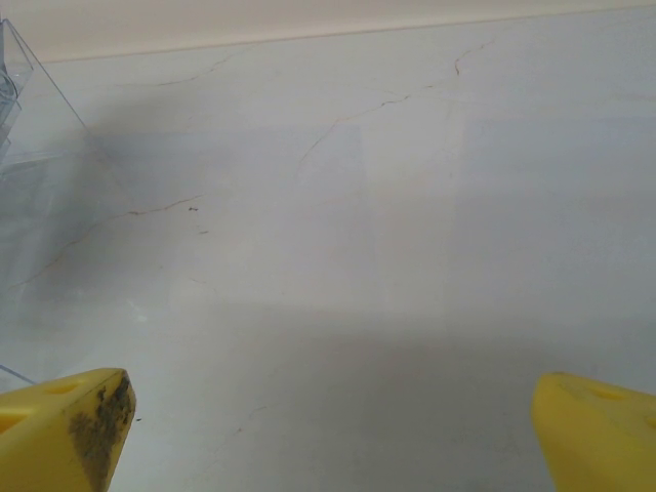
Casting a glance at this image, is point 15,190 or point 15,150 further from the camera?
point 15,150

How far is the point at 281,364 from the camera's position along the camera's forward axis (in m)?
0.18

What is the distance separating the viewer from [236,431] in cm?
16.1

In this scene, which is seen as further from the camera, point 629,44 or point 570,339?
point 629,44

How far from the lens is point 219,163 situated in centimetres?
27.7

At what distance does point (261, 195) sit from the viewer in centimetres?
24.9

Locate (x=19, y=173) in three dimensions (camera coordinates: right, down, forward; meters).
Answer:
(-0.241, -0.057, 0.313)

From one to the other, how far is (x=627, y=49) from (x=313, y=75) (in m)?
0.23

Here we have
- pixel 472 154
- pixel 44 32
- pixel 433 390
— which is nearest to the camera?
pixel 433 390

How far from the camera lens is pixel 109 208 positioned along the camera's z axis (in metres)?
0.27

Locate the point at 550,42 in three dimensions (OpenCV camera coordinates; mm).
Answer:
(174, -158, 309)

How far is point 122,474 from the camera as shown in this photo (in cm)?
15.8

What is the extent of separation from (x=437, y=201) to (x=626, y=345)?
108 mm

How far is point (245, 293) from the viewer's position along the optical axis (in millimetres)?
203

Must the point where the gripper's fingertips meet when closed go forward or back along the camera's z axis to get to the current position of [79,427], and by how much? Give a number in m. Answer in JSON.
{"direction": "back", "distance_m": 0.017}

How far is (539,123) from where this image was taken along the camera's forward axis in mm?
251

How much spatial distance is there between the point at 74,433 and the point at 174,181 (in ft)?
0.72

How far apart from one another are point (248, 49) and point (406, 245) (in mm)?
289

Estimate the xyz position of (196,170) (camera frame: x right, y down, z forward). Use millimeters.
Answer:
(-89, -52, 277)

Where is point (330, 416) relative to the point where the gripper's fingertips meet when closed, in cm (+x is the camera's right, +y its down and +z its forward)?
(0.0, 3.4, 6.5)

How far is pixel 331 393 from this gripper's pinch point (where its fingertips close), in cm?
7.6

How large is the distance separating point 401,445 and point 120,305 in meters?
0.16

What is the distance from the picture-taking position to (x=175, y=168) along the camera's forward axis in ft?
0.93

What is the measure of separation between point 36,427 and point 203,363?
0.390ft

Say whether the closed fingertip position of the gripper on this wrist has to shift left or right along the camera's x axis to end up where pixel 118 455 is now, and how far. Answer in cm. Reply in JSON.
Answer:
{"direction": "left", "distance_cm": 4.9}

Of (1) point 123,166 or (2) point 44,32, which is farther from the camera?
(2) point 44,32

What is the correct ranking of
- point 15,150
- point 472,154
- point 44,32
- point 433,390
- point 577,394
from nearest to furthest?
point 577,394
point 433,390
point 472,154
point 15,150
point 44,32
